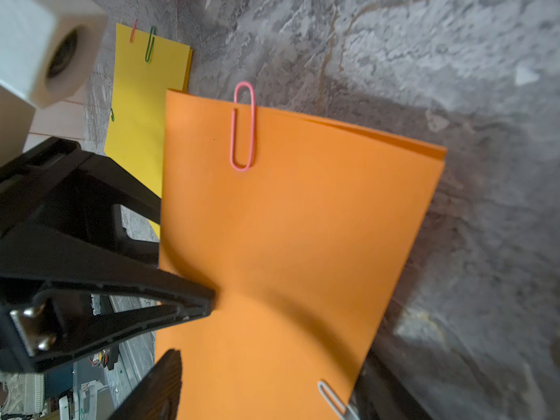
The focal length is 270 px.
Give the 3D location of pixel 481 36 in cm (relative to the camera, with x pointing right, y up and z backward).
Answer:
(5.2, 4.2, -7.1)

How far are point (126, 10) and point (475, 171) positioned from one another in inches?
13.99

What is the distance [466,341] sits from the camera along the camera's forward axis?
0.247ft

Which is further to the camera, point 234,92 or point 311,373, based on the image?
point 234,92

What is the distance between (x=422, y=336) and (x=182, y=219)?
0.340 feet

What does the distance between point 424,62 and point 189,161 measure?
0.09m

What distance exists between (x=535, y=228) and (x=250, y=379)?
119 mm

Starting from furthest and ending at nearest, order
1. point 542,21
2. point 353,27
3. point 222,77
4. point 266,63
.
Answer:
point 222,77 → point 266,63 → point 353,27 → point 542,21

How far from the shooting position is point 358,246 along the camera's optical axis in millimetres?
90

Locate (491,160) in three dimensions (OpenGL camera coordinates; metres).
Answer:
(0.054, 0.012, -0.070)

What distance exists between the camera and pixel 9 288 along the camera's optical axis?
90mm

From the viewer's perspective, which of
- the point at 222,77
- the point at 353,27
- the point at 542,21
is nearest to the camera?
the point at 542,21

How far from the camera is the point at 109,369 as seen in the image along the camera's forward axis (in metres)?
0.37

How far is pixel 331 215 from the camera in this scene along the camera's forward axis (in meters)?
0.09

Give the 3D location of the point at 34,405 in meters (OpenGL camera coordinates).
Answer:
(-0.648, -0.481, -0.673)

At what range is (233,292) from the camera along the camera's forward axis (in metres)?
0.12

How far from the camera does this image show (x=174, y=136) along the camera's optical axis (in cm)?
11.7

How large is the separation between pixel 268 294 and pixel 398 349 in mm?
50

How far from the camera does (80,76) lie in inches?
3.95

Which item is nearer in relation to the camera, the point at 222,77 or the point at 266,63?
the point at 266,63

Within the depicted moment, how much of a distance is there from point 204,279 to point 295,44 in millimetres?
107

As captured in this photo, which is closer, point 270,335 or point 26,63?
point 26,63

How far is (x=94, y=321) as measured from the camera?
0.383 ft
